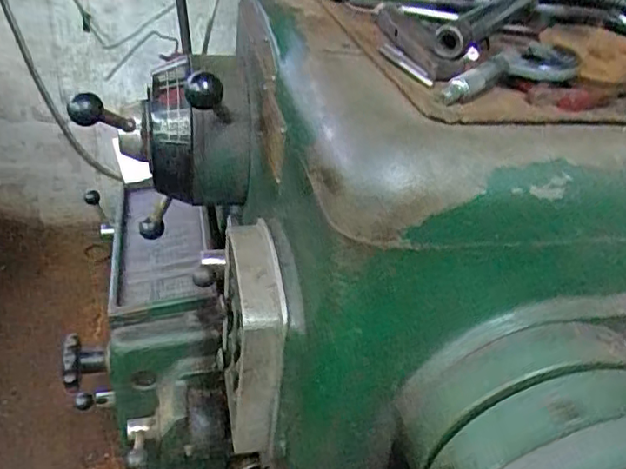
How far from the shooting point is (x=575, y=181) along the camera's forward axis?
0.36m

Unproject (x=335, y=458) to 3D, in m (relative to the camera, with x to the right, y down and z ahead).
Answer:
(0.017, 0.174, 0.465)

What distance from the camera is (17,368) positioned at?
5.612 feet

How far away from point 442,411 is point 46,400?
1.50m

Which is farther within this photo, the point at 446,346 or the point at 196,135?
the point at 196,135

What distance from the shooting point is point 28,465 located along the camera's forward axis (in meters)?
1.50

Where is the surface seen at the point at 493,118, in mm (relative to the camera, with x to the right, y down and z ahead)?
(117, -75, 388)

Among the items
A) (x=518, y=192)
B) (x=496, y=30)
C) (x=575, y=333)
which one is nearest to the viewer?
(x=518, y=192)

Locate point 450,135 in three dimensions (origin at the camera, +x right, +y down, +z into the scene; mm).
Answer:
(85, -61, 367)

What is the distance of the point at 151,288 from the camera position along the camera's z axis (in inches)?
29.42

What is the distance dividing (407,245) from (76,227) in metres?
1.90

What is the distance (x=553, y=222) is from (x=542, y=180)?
2.8 centimetres

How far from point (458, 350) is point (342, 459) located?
0.447 ft

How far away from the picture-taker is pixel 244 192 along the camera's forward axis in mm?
648

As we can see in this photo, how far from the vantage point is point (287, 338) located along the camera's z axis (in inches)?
17.05

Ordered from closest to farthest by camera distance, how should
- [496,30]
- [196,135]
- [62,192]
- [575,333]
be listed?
[575,333] → [496,30] → [196,135] → [62,192]

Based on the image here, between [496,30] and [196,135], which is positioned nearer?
[496,30]

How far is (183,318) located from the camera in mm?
709

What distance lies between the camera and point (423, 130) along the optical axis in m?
0.37

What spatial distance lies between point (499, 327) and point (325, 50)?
0.24m

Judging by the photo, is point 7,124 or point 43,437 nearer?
point 43,437

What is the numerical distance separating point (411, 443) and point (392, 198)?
0.20 m

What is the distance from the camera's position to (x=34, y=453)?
5.028ft
